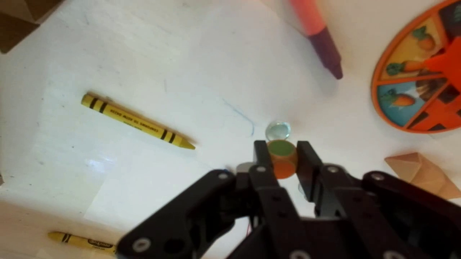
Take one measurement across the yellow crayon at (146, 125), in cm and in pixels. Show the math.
Physical span ≈ 8.6 cm
Edges: (82, 97), (195, 147)
Span in the image = √((195 − 82)² + (147 − 97)²) = 124 px
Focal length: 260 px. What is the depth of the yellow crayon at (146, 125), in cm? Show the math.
Depth = focal length × physical span ÷ span in the image = 260 × 8.6 ÷ 124 = 18.0 cm
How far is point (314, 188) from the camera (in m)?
0.14
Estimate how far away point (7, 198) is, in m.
0.27
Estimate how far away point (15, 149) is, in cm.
22.1
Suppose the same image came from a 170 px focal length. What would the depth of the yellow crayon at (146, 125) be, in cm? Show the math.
Depth = focal length × physical span ÷ span in the image = 170 × 8.6 ÷ 124 = 11.8 cm
